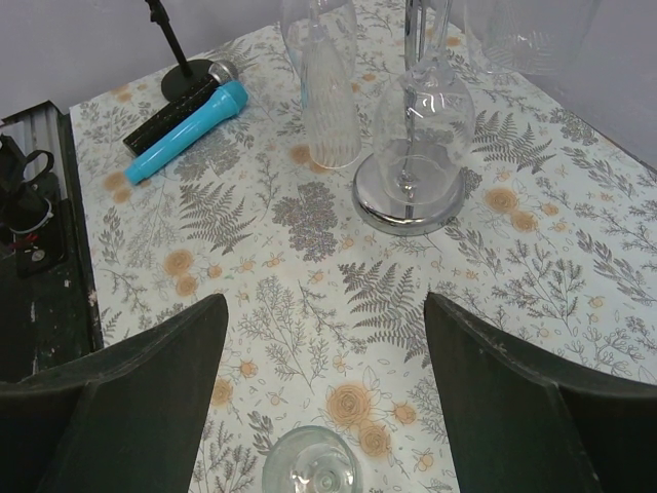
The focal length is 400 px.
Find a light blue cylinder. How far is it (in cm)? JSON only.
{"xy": [229, 98], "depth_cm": 64.3}
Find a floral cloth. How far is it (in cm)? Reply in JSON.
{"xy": [548, 252], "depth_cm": 46.5}
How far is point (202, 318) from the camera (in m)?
0.122
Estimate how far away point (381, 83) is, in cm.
66.7
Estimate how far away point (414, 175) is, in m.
0.441
